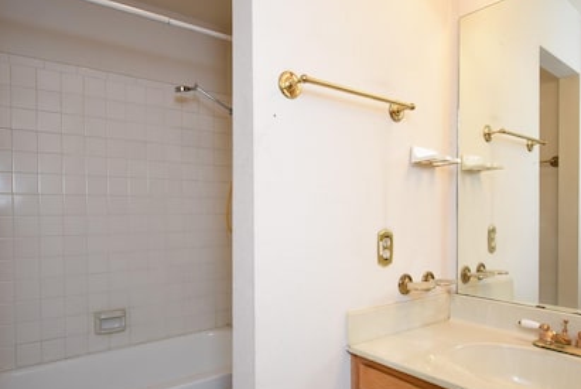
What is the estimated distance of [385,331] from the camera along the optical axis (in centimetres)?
120

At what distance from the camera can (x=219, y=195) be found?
2.54 meters

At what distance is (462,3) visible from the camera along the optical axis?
1.51 meters

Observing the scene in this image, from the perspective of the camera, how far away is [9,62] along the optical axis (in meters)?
1.93

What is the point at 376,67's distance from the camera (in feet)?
4.17

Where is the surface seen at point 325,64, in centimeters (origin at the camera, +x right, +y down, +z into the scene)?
(11, -39, 114)

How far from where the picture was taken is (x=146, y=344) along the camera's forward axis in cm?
218

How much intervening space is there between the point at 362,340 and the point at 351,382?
0.14 metres

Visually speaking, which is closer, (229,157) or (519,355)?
(519,355)

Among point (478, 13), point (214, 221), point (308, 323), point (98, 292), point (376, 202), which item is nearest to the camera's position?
point (308, 323)

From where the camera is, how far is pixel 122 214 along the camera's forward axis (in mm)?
2179

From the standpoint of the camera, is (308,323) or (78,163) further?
(78,163)

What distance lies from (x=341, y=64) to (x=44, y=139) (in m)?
1.68

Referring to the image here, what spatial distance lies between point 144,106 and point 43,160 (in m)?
0.63

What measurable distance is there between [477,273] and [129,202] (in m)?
1.92

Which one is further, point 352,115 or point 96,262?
point 96,262

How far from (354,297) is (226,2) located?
2.07 metres

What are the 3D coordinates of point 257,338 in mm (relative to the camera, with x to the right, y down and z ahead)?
(-86, 392, 946)

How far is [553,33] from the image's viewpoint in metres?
1.31

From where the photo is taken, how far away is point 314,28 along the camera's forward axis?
3.66 feet

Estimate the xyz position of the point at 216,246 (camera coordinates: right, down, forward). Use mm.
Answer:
(-507, 376, 2514)

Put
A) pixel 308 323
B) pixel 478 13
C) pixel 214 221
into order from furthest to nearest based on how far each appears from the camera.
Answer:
1. pixel 214 221
2. pixel 478 13
3. pixel 308 323

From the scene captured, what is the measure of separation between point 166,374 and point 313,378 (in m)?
1.54
